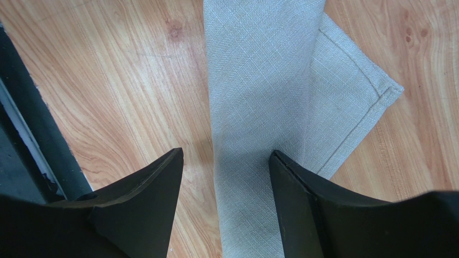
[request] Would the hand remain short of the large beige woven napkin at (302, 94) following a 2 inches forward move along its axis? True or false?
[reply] False.
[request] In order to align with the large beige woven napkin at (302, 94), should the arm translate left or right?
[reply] Hmm, right.
